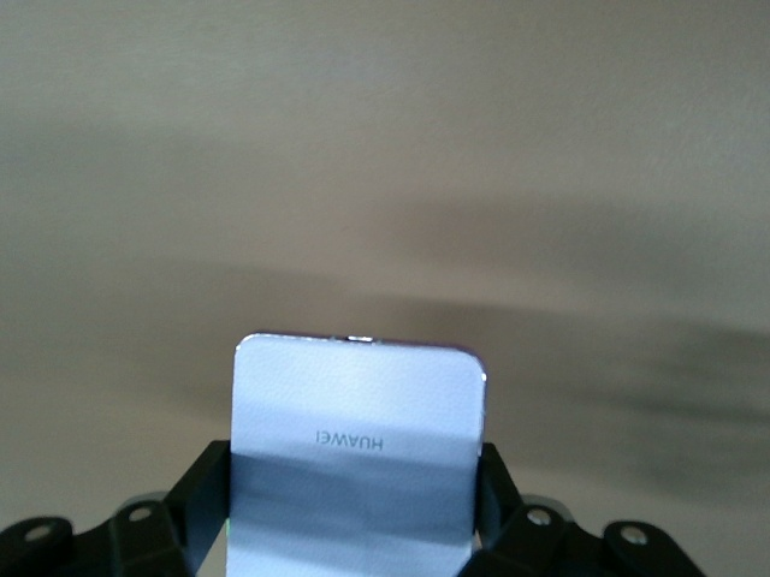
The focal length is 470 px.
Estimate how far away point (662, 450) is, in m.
0.247
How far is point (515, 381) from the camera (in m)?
0.243
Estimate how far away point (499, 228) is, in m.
0.221
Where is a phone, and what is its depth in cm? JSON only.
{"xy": [359, 429], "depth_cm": 13.3}
